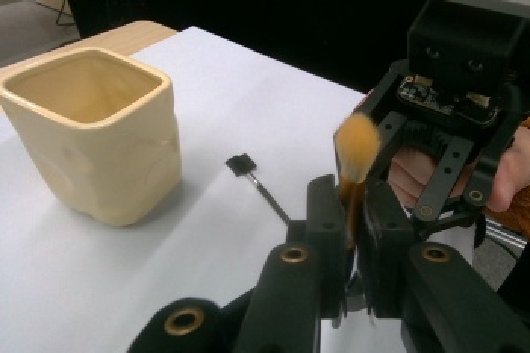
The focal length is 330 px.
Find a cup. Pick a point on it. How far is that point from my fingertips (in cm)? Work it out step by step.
Where the fingertips would meet: pixel (343, 203), depth ≈ 11.4 cm
Cup: pixel (87, 102), depth ≈ 26.7 cm
Ahead = object depth - fingertip depth = 26.7 - 11.4 = 15.3 cm
Right of the fingertips ≈ -19.6 cm
Down from the fingertips ≈ -7.3 cm
Straight-line distance = sqrt(ahead^2 + right^2 + down^2) = sqrt(15.3^2 + (-19.6)^2 + (-7.3)^2) = 25.9 cm
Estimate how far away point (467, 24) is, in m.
0.128
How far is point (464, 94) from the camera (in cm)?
15.2
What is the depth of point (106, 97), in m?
0.277
